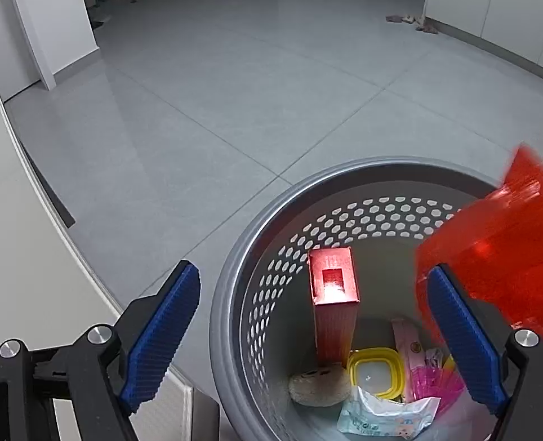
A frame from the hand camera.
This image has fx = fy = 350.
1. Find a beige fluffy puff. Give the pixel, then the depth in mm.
x=318, y=388, 341 mm
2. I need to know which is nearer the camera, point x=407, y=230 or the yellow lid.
Point x=407, y=230
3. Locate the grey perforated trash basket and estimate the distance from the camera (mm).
x=235, y=322, 200 mm
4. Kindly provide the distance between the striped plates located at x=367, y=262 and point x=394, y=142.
No striped plates in this image
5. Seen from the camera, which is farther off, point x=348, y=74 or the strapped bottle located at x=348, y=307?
Not visible
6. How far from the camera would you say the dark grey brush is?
Not in view
